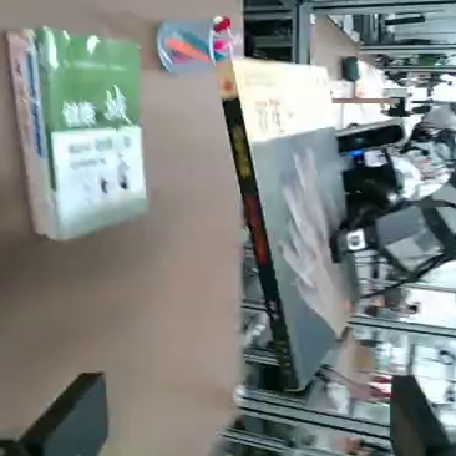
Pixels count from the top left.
What forward advance puts the fingertips level with the held book located at column 295, row 256 in centimetres?
approximately 22.5 cm

Relative to where the hand is now, is the held book located at column 295, row 256 left or right?
right

